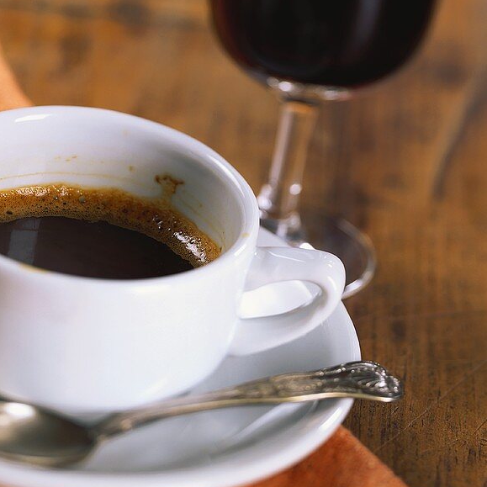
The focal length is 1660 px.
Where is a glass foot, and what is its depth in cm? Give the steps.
Position in the image: (330, 242)
Edges: (262, 213), (374, 270)
Span in pixels = sqrt((374 - 262)^2 + (270 - 213)^2) = 126 px
True span: about 3.6 cm
Distance from the camera = focal length * true span / span in pixels = 1660 * 3.6 / 126 = 47.4 cm
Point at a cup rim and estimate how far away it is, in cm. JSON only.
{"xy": [73, 279], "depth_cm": 32.0}
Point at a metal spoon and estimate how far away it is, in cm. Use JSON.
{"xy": [81, 438], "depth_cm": 32.6}
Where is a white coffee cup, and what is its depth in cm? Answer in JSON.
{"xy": [96, 314], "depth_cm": 32.2}
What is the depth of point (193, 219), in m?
0.374
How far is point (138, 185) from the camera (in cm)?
38.2
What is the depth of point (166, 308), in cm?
32.7
